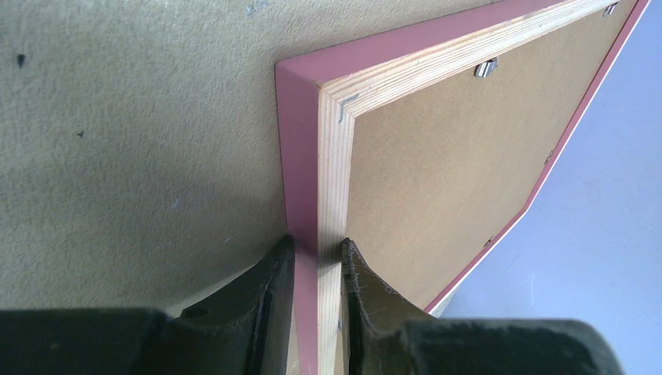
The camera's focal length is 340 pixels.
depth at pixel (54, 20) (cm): 6
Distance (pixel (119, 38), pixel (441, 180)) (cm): 18
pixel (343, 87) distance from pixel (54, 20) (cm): 6
